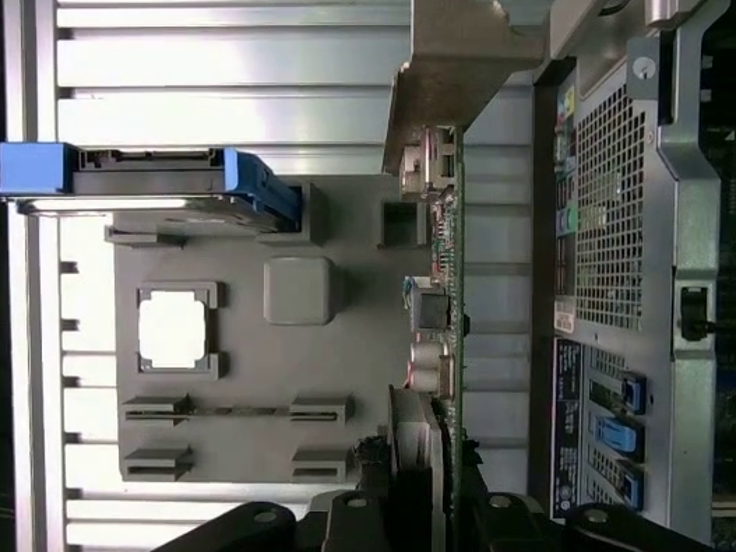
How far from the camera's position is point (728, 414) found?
0.343 metres

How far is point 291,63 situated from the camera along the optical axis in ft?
1.252

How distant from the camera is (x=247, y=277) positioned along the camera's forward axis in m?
0.375

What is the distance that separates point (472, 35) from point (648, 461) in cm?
18.9

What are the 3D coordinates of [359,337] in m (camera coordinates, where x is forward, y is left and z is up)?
(0.372, 0.005, -0.042)

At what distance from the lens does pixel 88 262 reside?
39.1 cm

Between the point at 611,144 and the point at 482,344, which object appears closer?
the point at 611,144

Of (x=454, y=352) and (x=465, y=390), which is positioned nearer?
(x=454, y=352)

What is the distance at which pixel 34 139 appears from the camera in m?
0.394

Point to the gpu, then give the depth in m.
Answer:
(447, 308), 0.144 m

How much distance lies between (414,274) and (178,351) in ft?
0.537

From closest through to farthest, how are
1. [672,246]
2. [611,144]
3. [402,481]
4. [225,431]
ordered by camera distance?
[402,481]
[672,246]
[611,144]
[225,431]

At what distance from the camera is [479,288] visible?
372 mm

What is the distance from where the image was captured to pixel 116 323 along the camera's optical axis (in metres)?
0.381

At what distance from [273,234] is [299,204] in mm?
24

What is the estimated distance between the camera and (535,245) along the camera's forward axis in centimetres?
35.3

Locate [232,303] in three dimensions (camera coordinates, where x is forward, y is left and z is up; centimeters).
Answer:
(37.6, 9.2, -1.9)

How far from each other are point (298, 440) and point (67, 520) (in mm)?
183
